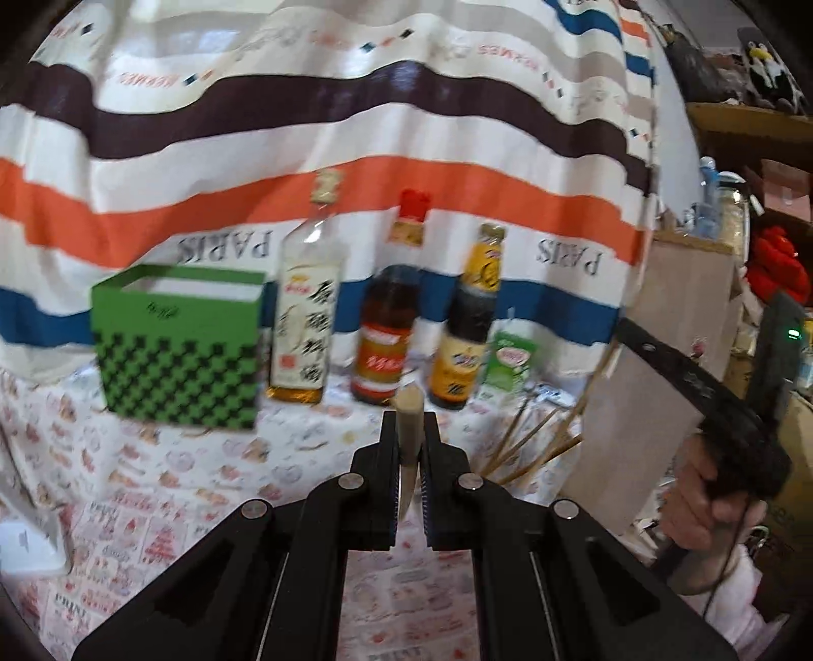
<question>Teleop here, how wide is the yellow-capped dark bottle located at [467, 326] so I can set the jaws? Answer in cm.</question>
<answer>Roughly 5.6 cm.</answer>
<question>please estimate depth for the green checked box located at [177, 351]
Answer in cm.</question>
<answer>Roughly 21.6 cm.</answer>
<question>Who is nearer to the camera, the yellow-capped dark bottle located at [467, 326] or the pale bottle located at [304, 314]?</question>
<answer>The pale bottle.</answer>
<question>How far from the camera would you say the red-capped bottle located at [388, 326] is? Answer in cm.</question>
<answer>Roughly 34.3 cm.</answer>
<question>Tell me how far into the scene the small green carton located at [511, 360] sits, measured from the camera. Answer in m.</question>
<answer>Roughly 0.427 m.</answer>
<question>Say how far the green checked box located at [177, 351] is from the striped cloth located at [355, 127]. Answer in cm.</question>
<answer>Roughly 29.7 cm.</answer>
